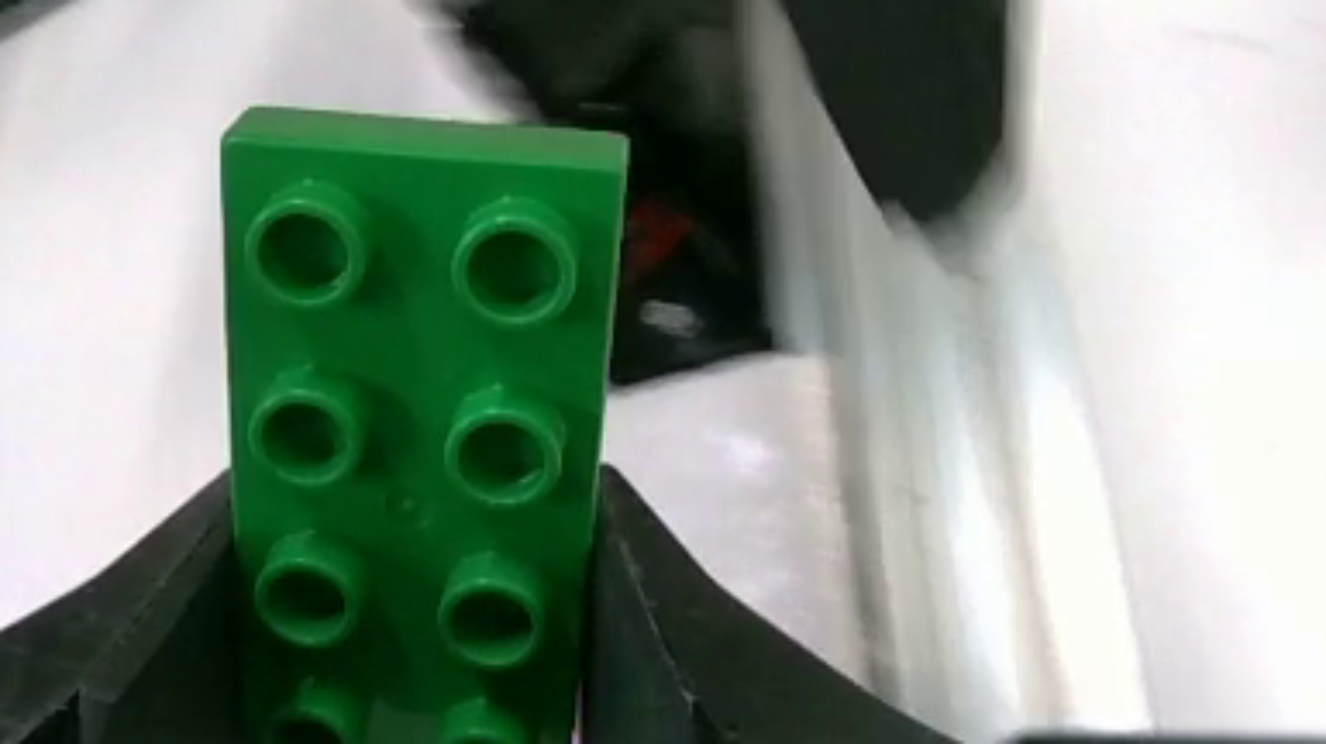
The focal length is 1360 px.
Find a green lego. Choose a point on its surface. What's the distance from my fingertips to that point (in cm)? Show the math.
Where the fingertips would meet: at (418, 495), depth ≈ 14.9 cm
Green lego: at (421, 263), depth ≈ 10.7 cm
Forward = object depth − fingertip depth = 10.7 − 14.9 = -4.2 cm
Right of the fingertips ≈ 0.2 cm
Down from the fingertips ≈ -2.4 cm
Total distance = √(forward² + right² + down²) = √((-4.2)² + 0.2² + (-2.4)²) = 4.8 cm
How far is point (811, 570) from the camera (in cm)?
39.9
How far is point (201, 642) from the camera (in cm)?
10.6
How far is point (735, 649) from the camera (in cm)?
9.2
